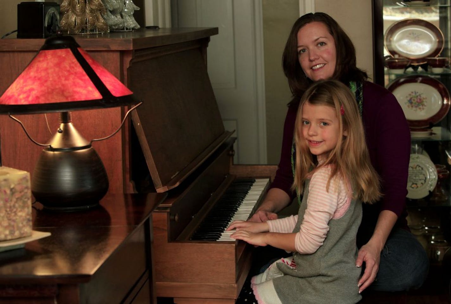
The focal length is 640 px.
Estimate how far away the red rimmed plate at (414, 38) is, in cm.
372.1
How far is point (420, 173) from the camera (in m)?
3.760
